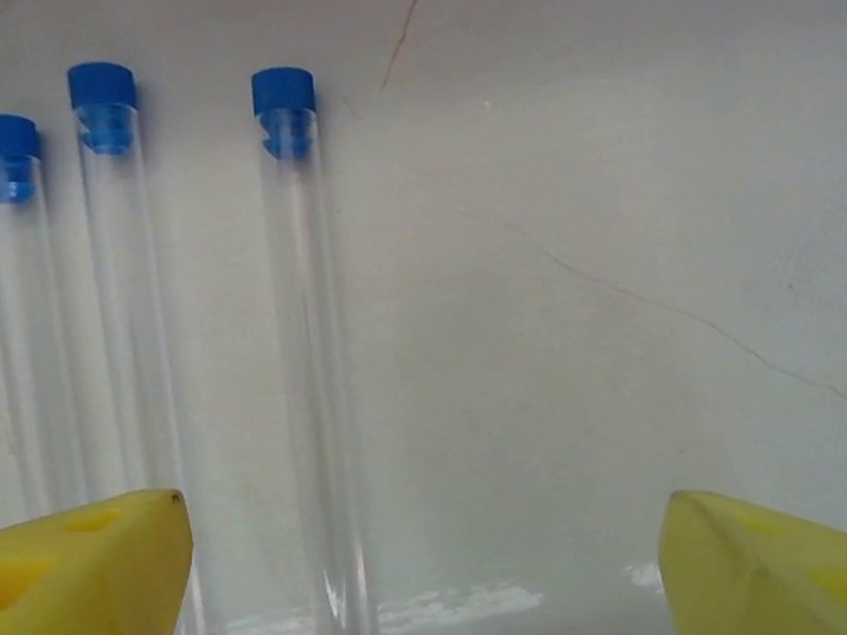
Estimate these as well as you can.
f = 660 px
Pushing it toward the image centre, which direction does the tube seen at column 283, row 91 go: right or left?
right
If the blue cap seen at column 96, row 83 is going to bump into the tube by moving sideways, it has to move which way in the picture, right or left?
right
If the photo were rotated 360 degrees, which side would the blue cap seen at column 96, row 83 end up on, right or left?
left
